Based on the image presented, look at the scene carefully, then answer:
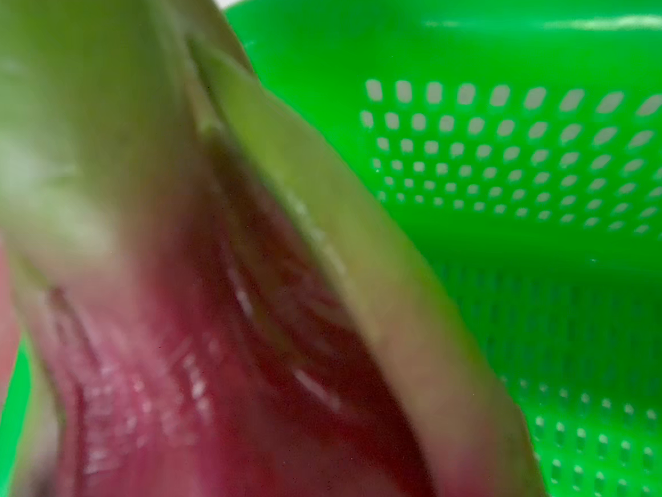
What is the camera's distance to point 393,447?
5.9 centimetres

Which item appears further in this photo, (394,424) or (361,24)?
(361,24)

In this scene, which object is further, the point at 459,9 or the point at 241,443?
the point at 459,9

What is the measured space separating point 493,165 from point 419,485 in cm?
8.4

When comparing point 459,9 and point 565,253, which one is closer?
point 459,9

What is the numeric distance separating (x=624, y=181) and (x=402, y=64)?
0.228ft

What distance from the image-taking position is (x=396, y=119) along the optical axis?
103 mm

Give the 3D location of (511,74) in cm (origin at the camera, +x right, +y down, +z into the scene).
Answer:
(3.9, -3.5, 8.2)

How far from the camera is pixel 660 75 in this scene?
0.247 ft

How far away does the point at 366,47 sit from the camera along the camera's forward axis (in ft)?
0.278

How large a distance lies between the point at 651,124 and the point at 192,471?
10.9cm

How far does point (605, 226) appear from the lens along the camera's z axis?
128 millimetres

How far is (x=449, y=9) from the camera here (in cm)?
7.7

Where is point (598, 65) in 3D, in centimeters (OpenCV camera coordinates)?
(5.3, -3.4, 7.6)

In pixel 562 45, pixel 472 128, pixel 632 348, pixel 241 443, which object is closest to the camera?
pixel 241 443

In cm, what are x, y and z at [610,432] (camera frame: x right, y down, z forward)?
(9.9, 6.0, 14.4)

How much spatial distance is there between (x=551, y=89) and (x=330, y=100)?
0.052 meters

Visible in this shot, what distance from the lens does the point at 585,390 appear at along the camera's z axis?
14.7cm

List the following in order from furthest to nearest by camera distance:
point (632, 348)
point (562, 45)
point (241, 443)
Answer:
point (632, 348), point (562, 45), point (241, 443)

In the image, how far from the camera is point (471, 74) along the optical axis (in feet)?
0.278

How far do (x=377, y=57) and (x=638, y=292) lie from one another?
12.9 centimetres

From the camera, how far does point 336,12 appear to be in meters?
0.082
